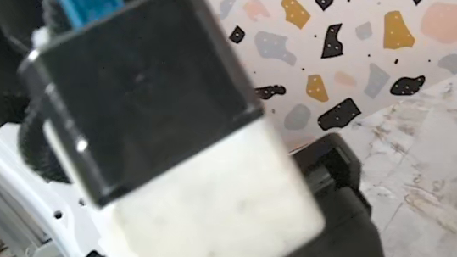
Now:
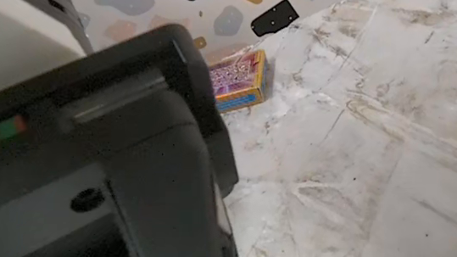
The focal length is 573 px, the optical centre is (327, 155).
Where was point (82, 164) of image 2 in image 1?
moved
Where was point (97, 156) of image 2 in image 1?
moved
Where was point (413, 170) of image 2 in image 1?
out of view
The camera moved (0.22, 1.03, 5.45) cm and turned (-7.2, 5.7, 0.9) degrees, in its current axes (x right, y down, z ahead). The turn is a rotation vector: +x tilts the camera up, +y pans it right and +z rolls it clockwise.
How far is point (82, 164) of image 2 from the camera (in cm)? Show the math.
Same point in image 1: it moved, so can't triangulate
Depth ≈ 11.2 cm
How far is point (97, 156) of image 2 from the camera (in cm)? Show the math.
Same point in image 1: it moved, so can't triangulate
Depth ≈ 11.2 cm
